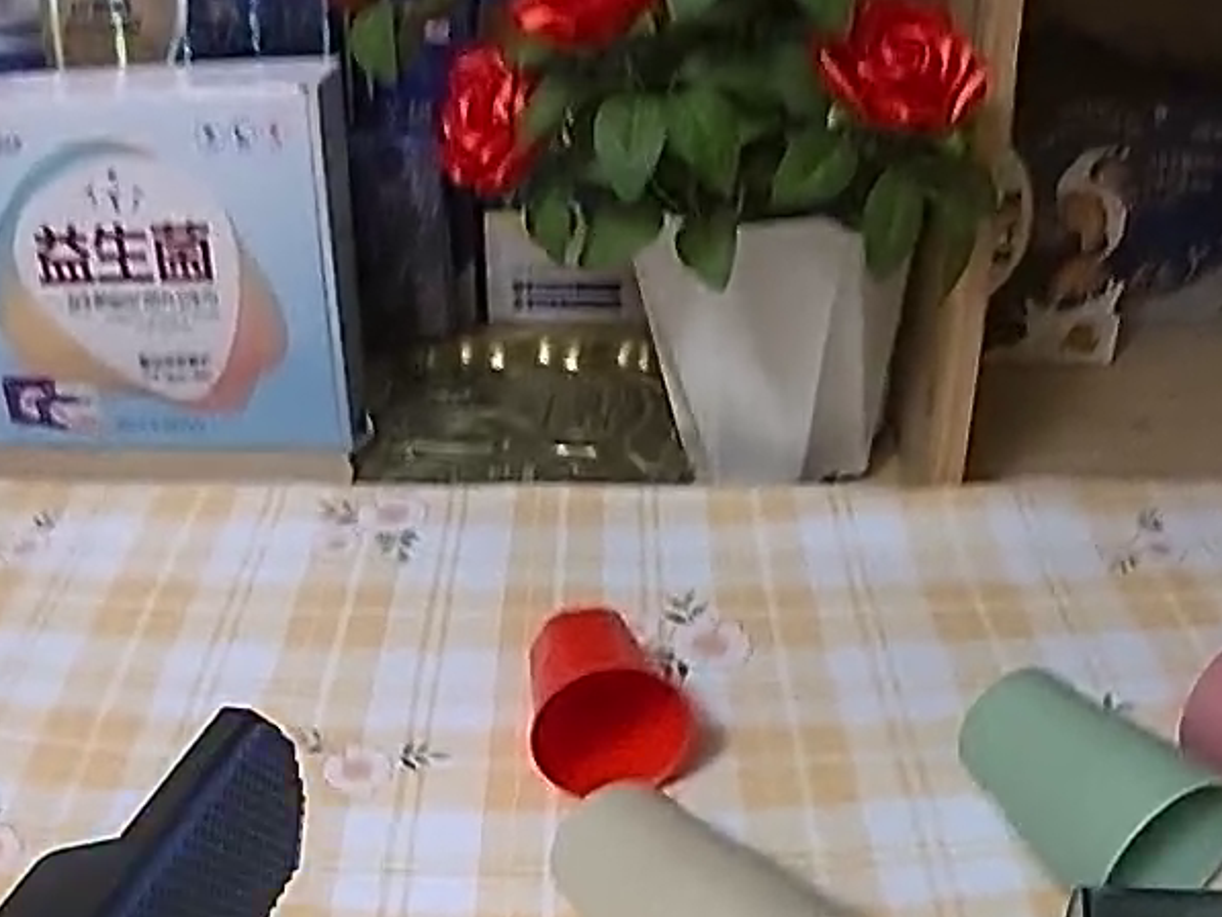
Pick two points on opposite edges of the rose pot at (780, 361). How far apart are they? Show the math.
Physical span ≈ 12.9 cm
Edge pixels: (665, 366), (892, 338)
Span in the image = √((892 - 665)² + (366 - 338)²) = 229 px
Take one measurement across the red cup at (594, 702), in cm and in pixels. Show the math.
Physical span ≈ 6.1 cm
Edge pixels: (535, 702), (686, 702)
Span in the image = 686 - 535 = 151 px
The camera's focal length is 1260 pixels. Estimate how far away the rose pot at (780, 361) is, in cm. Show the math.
Distance = focal length · physical span / span in the image = 1260 · 12.9 / 229 = 71.0 cm
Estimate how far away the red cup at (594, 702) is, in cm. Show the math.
Distance = focal length · physical span / span in the image = 1260 · 6.1 / 151 = 50.9 cm
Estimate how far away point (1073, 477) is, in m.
0.736
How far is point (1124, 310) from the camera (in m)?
0.996
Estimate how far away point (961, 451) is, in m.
0.703
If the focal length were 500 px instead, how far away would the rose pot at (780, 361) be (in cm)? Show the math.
Distance = focal length · physical span / span in the image = 500 · 12.9 / 229 = 28.2 cm
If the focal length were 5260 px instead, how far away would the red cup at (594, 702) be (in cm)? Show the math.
Distance = focal length · physical span / span in the image = 5260 · 6.1 / 151 = 212.5 cm
